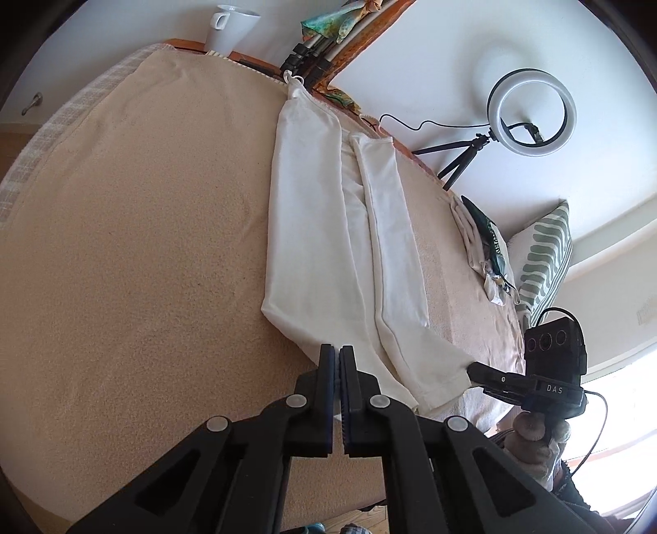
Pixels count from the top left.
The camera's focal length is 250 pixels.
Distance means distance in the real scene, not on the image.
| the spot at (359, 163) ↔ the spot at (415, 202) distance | 0.147 metres |
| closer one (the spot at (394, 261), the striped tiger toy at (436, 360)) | Not in view |
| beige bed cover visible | Yes |
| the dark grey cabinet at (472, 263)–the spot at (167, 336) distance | Not in view |
